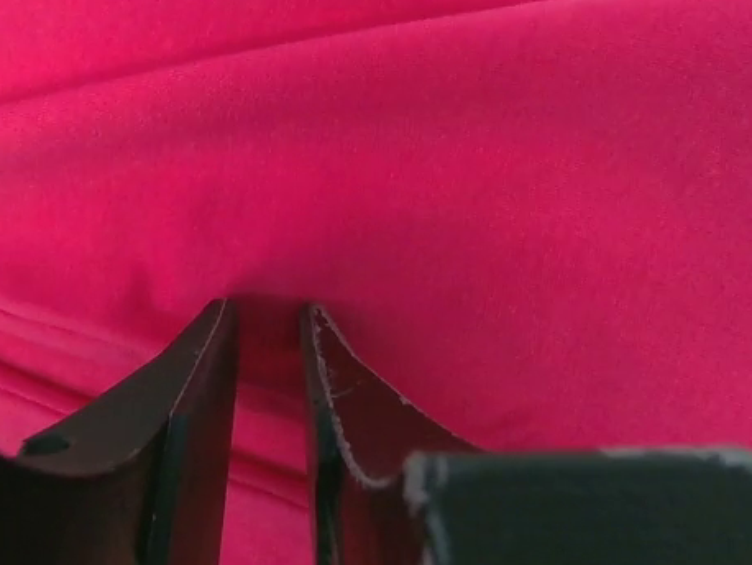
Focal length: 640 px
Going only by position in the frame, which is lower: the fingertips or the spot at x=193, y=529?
The spot at x=193, y=529
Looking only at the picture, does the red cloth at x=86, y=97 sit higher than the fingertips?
Yes
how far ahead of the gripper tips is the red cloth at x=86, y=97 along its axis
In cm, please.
3.7 centimeters
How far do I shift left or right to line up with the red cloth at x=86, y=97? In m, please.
Left 0.041 meters
